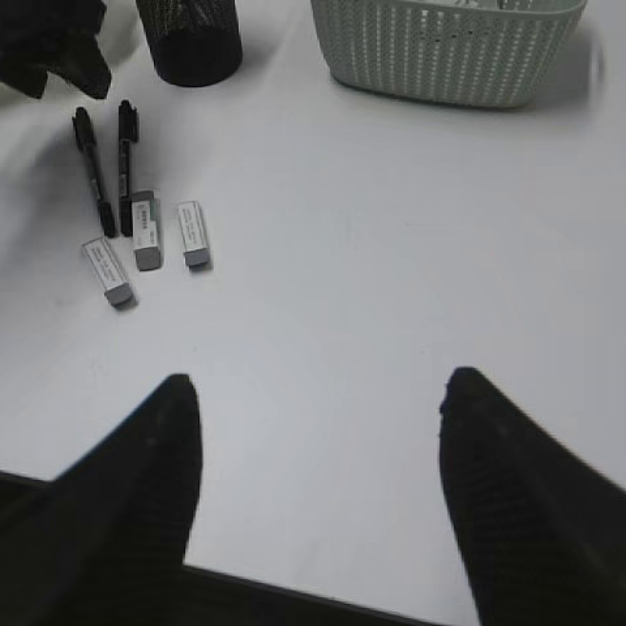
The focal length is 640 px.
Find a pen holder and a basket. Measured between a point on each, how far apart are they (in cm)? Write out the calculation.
Pen holder: pixel (192, 35), depth ≈ 49.7 cm
Basket: pixel (436, 51), depth ≈ 46.3 cm
Difference in the image plane ≈ 18.4 cm
Depth difference = 49.7 - 46.3 = 3.4 cm
Distance = sqrt(difference in the image plane^2 + depth difference^2) = sqrt(18.4^2 + 3.4^2) = 18.7 cm
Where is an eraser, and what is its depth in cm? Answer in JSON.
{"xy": [99, 253], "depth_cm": 41.7}
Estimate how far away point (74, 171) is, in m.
0.472
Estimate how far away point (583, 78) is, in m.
0.522
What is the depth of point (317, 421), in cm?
35.6
